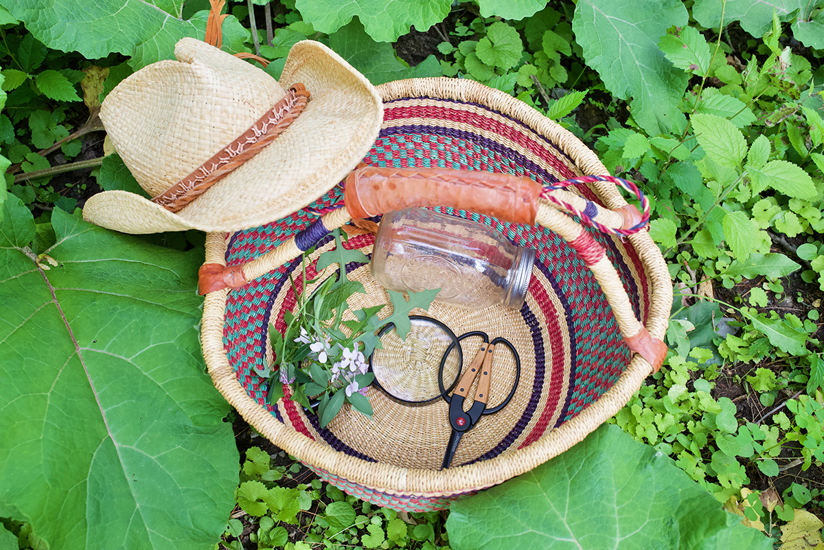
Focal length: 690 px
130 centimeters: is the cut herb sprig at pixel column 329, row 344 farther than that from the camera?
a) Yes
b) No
b
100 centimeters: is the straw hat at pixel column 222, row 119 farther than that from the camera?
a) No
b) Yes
a
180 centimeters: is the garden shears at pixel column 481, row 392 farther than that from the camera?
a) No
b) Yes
a
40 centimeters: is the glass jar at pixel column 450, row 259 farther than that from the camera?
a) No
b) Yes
b
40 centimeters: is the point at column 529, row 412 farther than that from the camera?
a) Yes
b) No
a
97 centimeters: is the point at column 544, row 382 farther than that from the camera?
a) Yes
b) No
b
